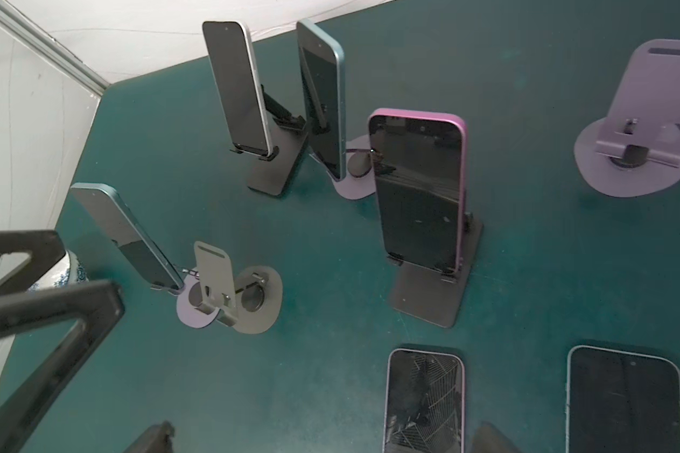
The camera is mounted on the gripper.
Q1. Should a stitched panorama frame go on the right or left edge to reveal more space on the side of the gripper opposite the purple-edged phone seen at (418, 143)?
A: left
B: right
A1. A

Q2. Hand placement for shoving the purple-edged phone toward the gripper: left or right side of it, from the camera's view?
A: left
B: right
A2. B

